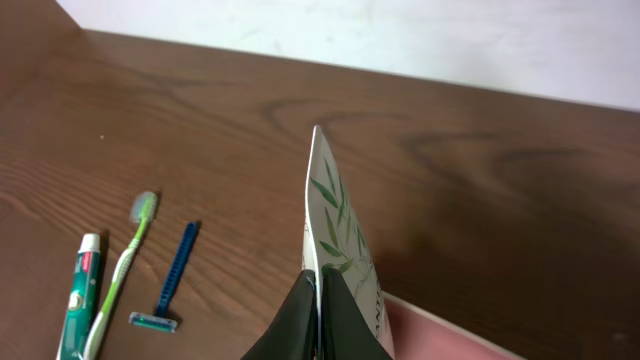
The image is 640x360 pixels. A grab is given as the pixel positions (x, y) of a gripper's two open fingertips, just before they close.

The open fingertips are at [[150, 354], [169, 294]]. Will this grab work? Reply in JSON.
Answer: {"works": true}

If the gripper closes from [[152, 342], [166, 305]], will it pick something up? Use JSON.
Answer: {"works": true}

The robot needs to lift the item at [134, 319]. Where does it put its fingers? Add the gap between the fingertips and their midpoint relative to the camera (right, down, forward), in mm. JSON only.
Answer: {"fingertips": [[152, 340], [165, 306]], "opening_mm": 32, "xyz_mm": [-159, 146, 324]}

